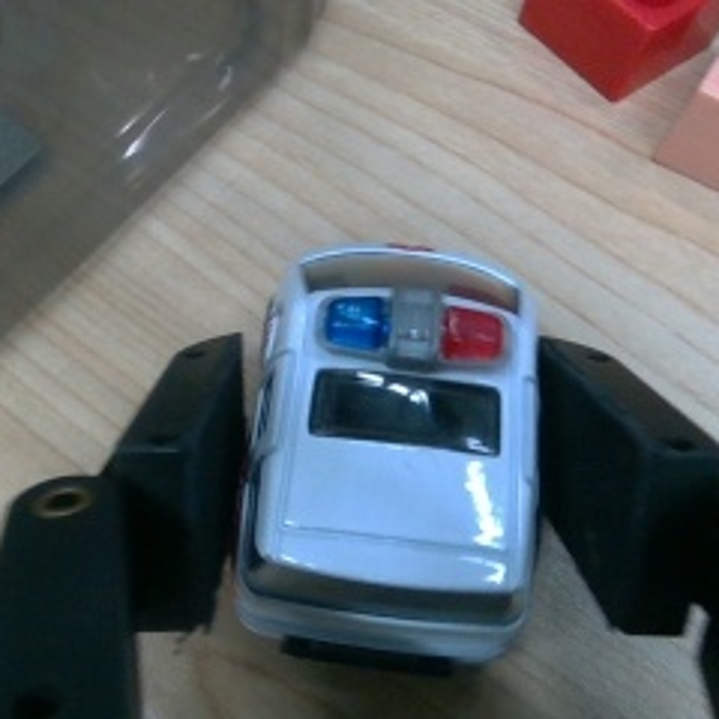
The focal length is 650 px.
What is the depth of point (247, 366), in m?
0.115
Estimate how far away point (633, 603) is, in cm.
6.9
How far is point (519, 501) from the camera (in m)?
0.067
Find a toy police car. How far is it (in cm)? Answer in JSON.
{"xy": [387, 480], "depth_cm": 6.7}
